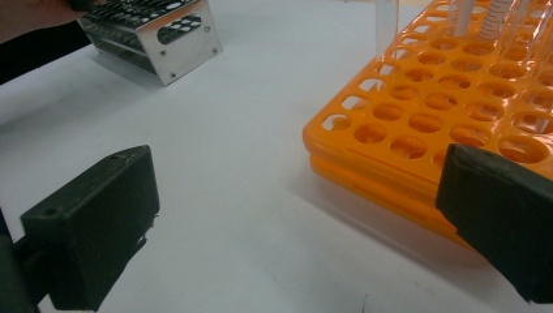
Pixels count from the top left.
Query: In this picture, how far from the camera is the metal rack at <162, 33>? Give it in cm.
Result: 34.2
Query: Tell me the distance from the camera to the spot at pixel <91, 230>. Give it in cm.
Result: 6.0
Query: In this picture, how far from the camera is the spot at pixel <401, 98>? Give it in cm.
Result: 18.2
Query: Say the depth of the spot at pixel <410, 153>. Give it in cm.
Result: 15.3
